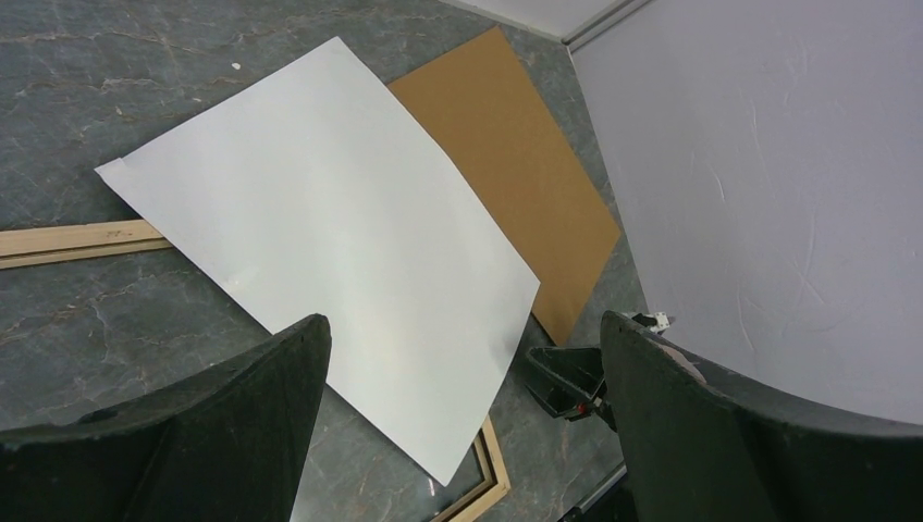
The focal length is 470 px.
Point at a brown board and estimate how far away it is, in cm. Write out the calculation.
Location: (469, 97)
Endpoints: (442, 55), (592, 289)
Apparent size = sqrt((592 - 442)^2 + (289 - 55)^2) = 278 px
Real size ≈ 40.4 cm
Distance from the camera = focal length * real size / apparent size = 470 * 40.4 / 278 = 68.3 cm
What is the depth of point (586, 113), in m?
0.87
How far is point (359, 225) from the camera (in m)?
0.47
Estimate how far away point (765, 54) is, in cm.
71.0
